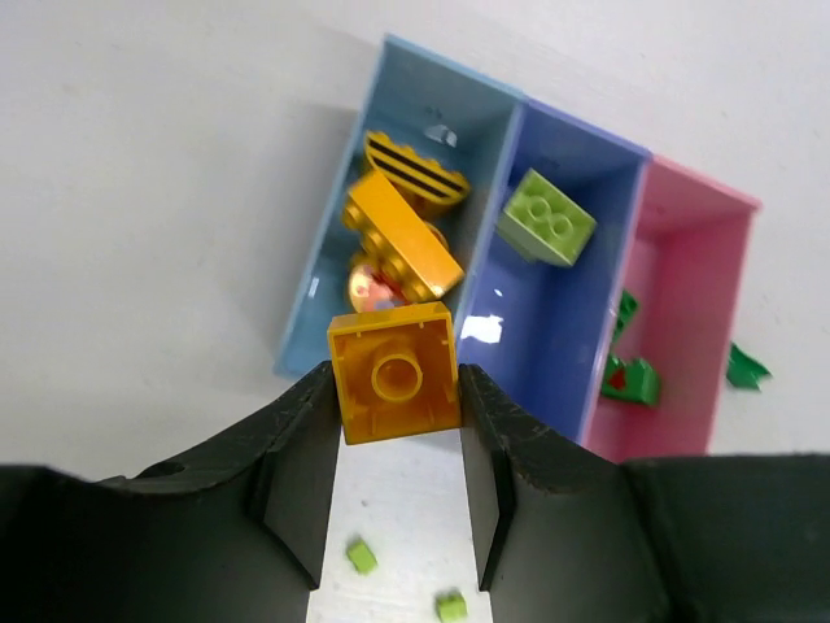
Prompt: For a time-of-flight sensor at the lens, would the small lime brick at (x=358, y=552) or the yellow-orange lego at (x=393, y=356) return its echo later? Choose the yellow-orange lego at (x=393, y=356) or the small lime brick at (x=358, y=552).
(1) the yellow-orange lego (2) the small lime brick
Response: (2) the small lime brick

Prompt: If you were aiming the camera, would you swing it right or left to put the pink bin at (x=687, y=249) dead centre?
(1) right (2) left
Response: (1) right

